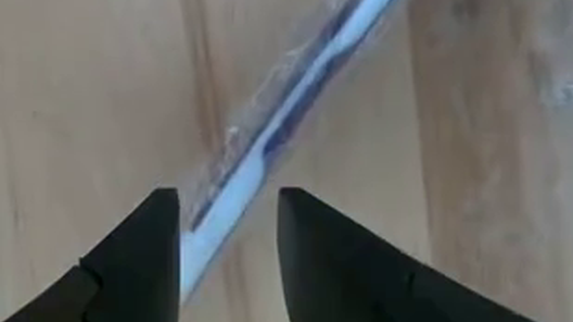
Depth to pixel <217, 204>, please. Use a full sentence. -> The estimated depth of pixel <217, 204> from the camera is 12.7 cm.
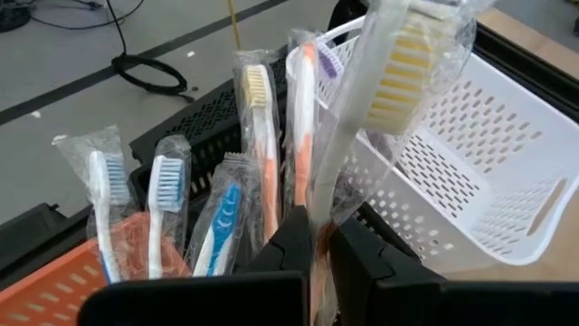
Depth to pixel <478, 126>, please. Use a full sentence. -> The estimated depth of pixel <478, 126> from the camera is 26.0 cm.
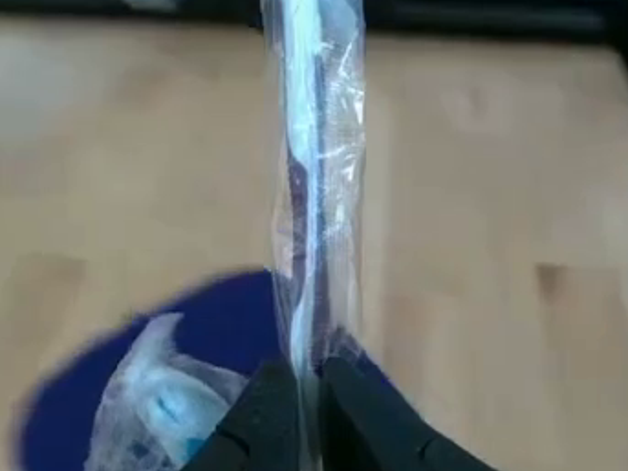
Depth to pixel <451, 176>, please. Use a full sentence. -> The estimated depth of pixel <451, 176> from the camera is 43.3 cm.
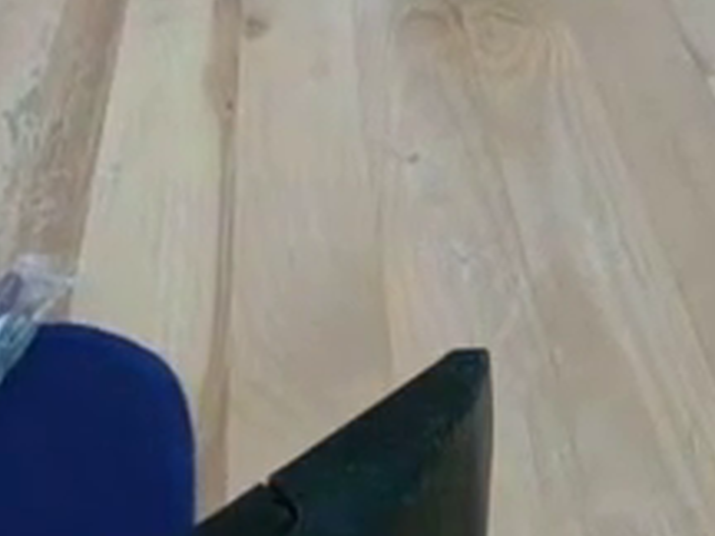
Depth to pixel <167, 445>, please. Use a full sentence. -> The estimated depth of pixel <167, 445> from the camera is 30.4 cm.
